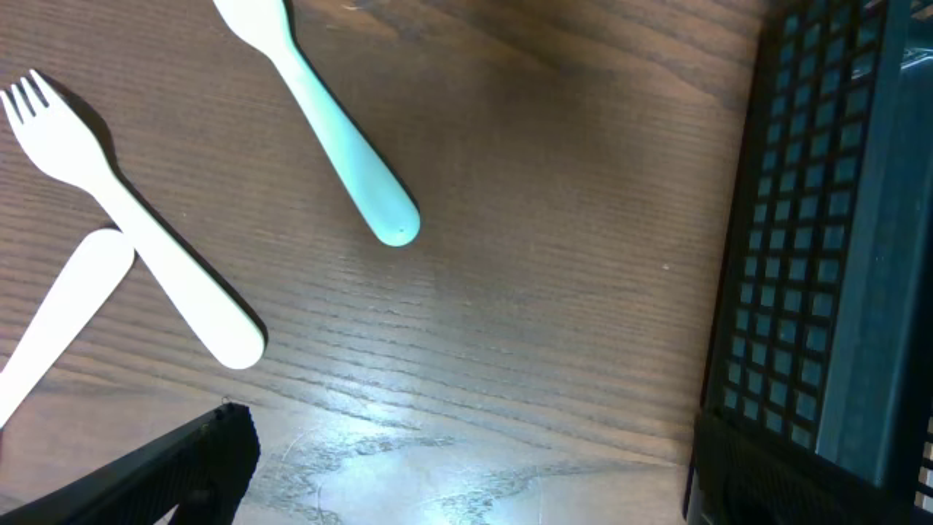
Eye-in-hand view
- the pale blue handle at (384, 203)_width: 2 cm
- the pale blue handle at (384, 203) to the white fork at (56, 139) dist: 14 cm
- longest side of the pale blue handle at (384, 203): 10 cm
